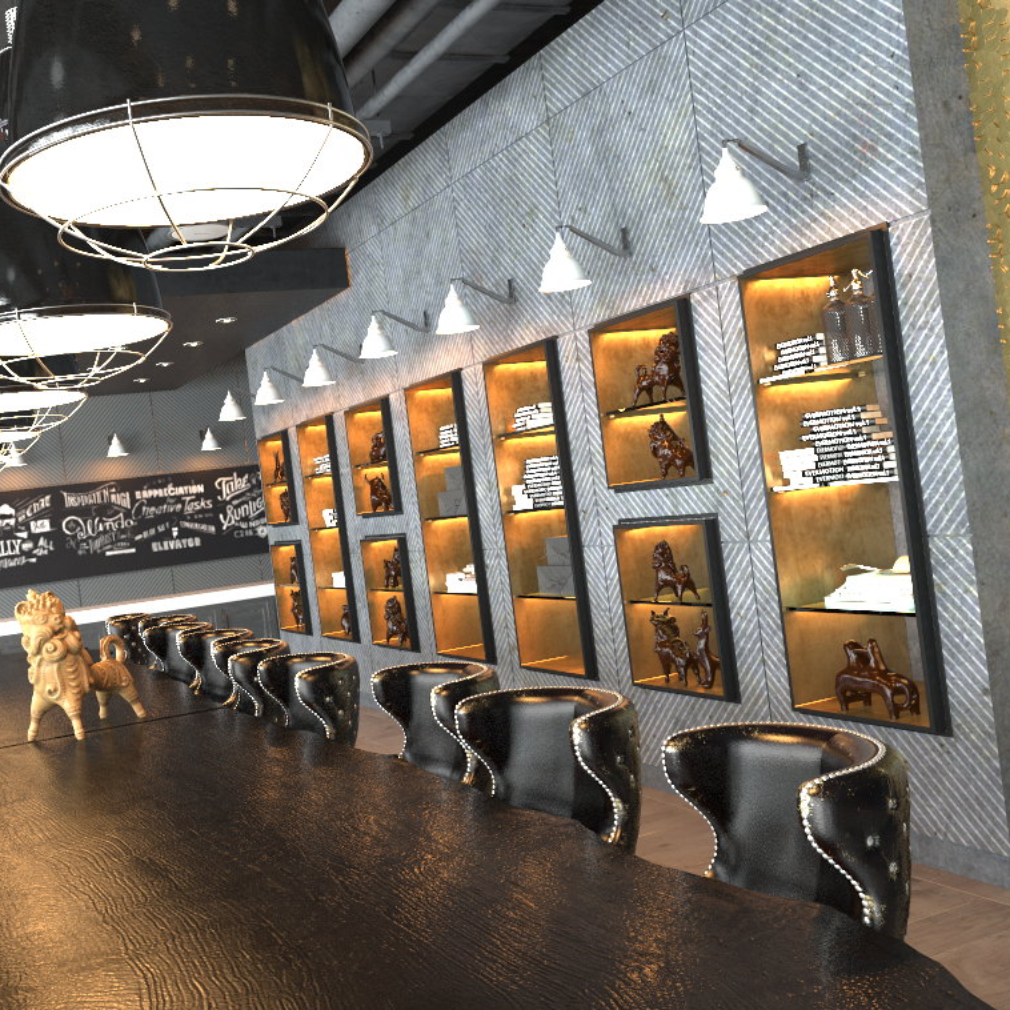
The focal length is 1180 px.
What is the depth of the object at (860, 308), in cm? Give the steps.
Edges: (856, 268), (865, 357)
Real span ≈ 33.4 cm
Span in pixels = √((865 - 856)² + (357 - 268)²) = 89 px
Distance from the camera = focal length × real span / span in pixels = 1180 × 33.4 / 89 = 442.8 cm
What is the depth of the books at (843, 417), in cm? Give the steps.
Edges: (800, 422), (886, 417)
Real span ≈ 34.1 cm
Span in pixels = √((886 - 800)² + (422 - 417)²) = 86 px
Distance from the camera = focal length × real span / span in pixels = 1180 × 34.1 / 86 = 467.9 cm
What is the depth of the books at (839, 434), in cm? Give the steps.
Edges: (801, 435), (889, 432)
Real span ≈ 34.7 cm
Span in pixels = √((889 - 801)² + (435 - 432)²) = 88 px
Distance from the camera = focal length × real span / span in pixels = 1180 × 34.7 / 88 = 465.3 cm
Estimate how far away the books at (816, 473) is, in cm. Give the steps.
Edges: (783, 471), (843, 476)
Real span ≈ 24.5 cm
Span in pixels = √((843 - 783)² + (476 - 471)²) = 60 px
Distance from the camera = focal length × real span / span in pixels = 1180 × 24.5 / 60 = 481.8 cm
